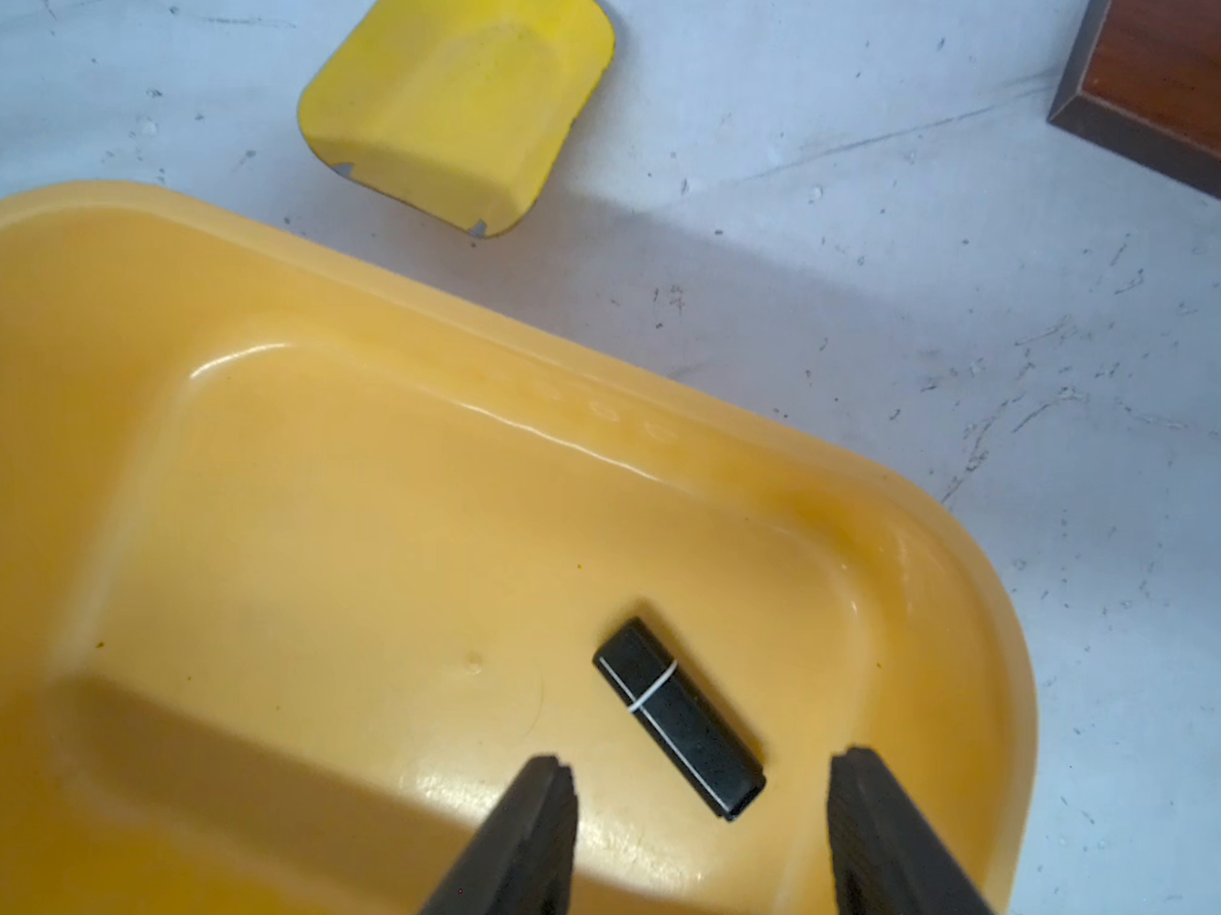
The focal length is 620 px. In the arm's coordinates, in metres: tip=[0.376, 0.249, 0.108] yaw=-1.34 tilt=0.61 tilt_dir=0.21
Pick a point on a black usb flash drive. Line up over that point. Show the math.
Black usb flash drive: pixel (679, 719)
Going straight down, the gripper lands at: (697, 669)
Gap right in the image ≈ -0.005 m
Gap up in the image ≈ -0.010 m
Image right, in the arm's axes = (cos(yaw), sin(yaw)) = (cos(-1.34), sin(-1.34)) = (0.229, -0.973)
Image up, in the arm's axes = (-sin(yaw), cos(yaw)) = (0.973, 0.229)
Move = gap right × image right + gap up × image up = -0.005 × (0.229, -0.973) + (-0.010) × (0.973, 0.229) = (-0.011, 0.003) m
Target = tip + move = (0.376, 0.249) + (-0.011, 0.003) = (0.365, 0.252) m
Length of the move = √((-0.011)² + 0.003²) = 0.011 m
Lined up before the move (within 0.02 m)? 0.011 < 0.02, so yes
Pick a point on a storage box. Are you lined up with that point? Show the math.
Storage box: pixel (18, 429)
Going straight down, the gripper lands at: (697, 669)
Gap right in the image ≈ -0.171 m
Gap up in the image ≈ 0.059 m
Image right, in the arm's axes = (cos(yaw), sin(yaw)) = (cos(-1.34), sin(-1.34)) = (0.229, -0.973)
Image up, in the arm's axes = (-sin(yaw), cos(yaw)) = (0.973, 0.229)
Move = gap right × image right + gap up × image up = -0.171 × (0.229, -0.973) + 0.059 × (0.973, 0.229) = (0.018, 0.180) m
Target = tip + move = (0.376, 0.249) + (0.018, 0.180) = (0.394, 0.429) m
Length of the move = √(0.018² + 0.180²) = 0.181 m
Lined up (within 0.02 m)? 0.181 ≥ 0.02, so no
